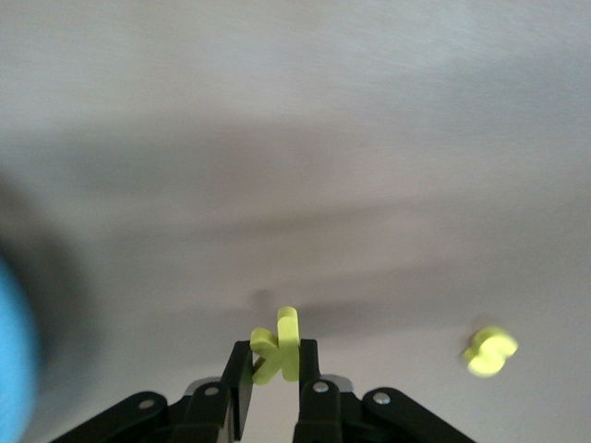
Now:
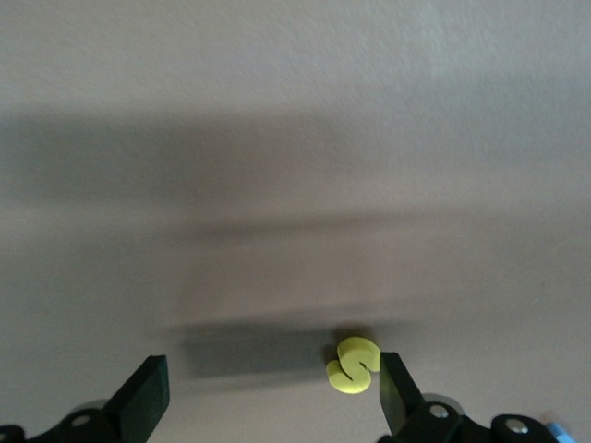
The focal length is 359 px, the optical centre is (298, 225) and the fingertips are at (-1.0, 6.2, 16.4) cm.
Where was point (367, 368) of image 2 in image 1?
[500, 352]
